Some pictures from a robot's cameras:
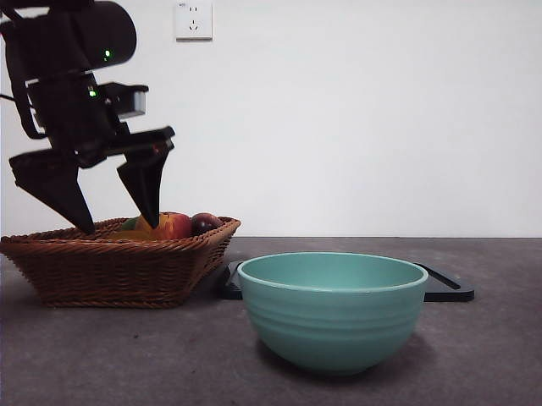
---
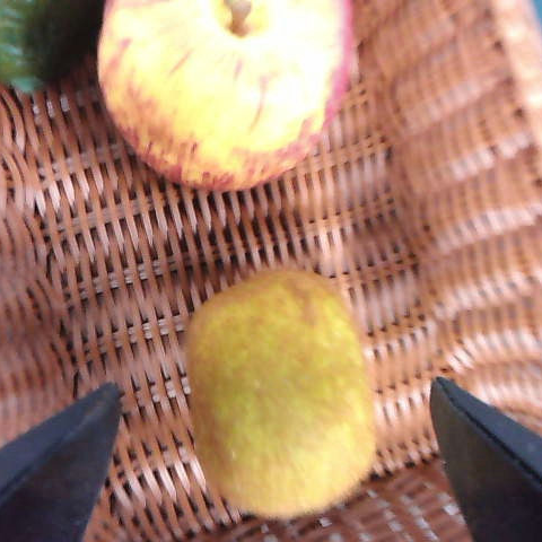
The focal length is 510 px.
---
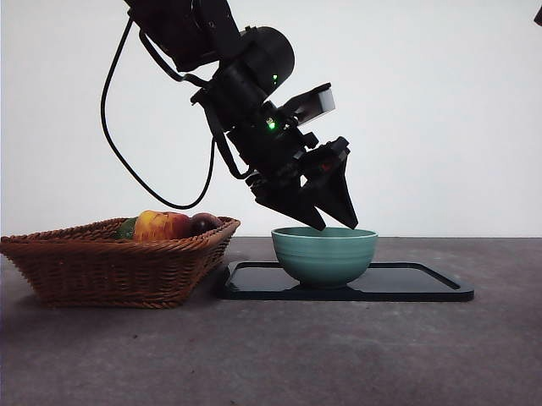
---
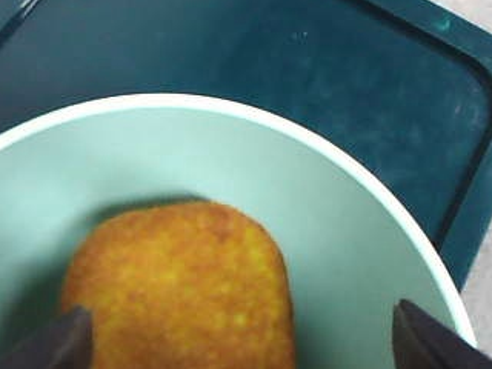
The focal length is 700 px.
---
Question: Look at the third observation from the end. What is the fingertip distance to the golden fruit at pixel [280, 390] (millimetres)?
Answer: I'd put it at 17 mm.

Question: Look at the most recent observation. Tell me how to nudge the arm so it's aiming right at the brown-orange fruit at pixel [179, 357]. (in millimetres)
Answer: Move 14 mm to the left and 15 mm down.

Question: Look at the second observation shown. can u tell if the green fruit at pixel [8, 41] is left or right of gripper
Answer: Left, that's it.

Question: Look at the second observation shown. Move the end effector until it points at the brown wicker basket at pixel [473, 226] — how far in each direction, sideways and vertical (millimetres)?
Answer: 64 mm to the right and 25 mm up.

